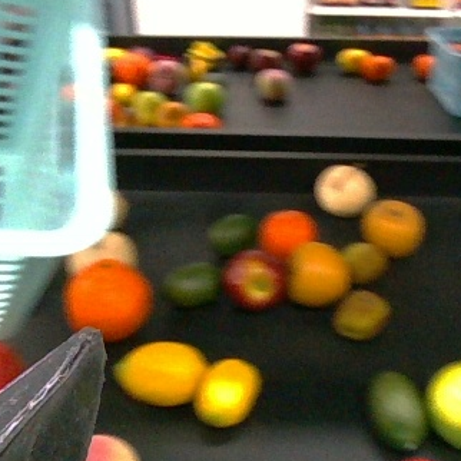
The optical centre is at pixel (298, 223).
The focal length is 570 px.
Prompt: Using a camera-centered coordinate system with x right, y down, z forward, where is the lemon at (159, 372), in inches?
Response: (-5.7, 6.2, 23.6)

